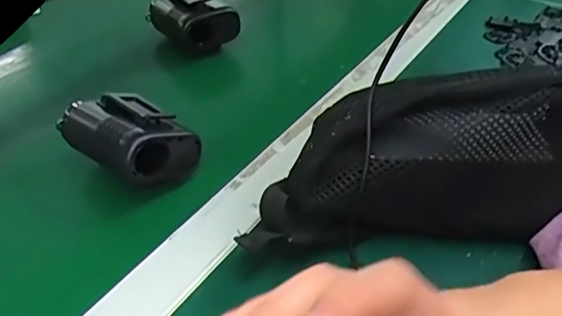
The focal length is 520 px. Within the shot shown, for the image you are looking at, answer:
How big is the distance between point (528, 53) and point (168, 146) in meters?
0.38

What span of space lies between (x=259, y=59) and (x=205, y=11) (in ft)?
2.21

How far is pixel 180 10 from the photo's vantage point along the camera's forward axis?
522 millimetres

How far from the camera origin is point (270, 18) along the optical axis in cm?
112.5

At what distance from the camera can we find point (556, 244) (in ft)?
0.97

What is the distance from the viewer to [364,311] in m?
0.15

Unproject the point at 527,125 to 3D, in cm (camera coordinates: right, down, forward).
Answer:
(14.5, -1.9, 30.6)

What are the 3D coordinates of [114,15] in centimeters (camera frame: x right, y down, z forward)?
(-40.2, -34.5, 125.6)

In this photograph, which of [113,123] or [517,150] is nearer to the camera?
[517,150]

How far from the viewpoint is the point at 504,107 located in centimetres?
30.0

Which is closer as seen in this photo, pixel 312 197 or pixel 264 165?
pixel 312 197

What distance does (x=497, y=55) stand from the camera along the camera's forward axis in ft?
1.75

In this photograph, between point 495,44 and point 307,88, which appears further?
point 307,88

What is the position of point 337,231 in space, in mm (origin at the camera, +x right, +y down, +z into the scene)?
(36, 46, 326)

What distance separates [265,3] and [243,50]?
12.8 cm

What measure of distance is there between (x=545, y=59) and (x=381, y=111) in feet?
0.94

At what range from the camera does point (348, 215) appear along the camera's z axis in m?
0.32

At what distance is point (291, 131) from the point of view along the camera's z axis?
1.427 ft

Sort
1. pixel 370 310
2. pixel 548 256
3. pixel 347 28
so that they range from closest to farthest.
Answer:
pixel 370 310, pixel 548 256, pixel 347 28

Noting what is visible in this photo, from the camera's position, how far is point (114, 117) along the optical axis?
1.202ft

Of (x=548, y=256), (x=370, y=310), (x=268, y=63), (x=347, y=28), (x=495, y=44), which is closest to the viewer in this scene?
(x=370, y=310)

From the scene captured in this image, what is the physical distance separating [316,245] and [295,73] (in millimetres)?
912

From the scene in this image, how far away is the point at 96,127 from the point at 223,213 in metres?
0.11
